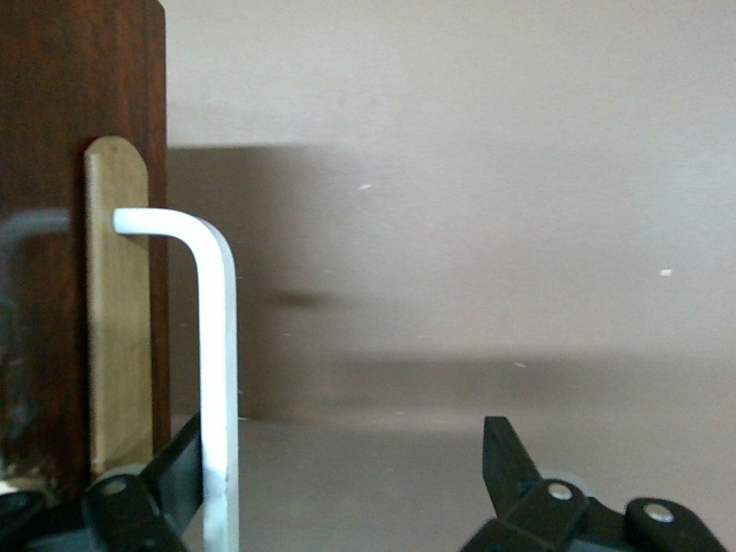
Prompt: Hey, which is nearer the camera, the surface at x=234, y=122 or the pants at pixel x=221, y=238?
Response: I don't see the pants anywhere in the frame.

